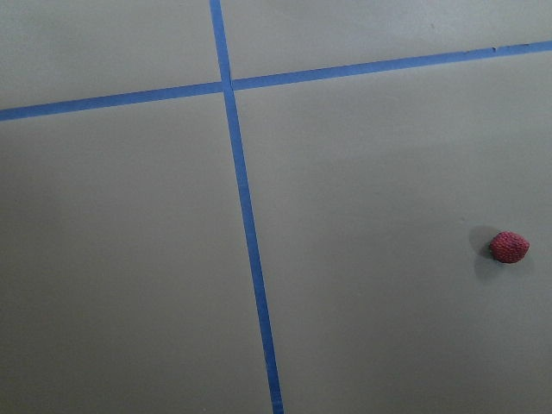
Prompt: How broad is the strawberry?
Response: Close to 0.030 metres.

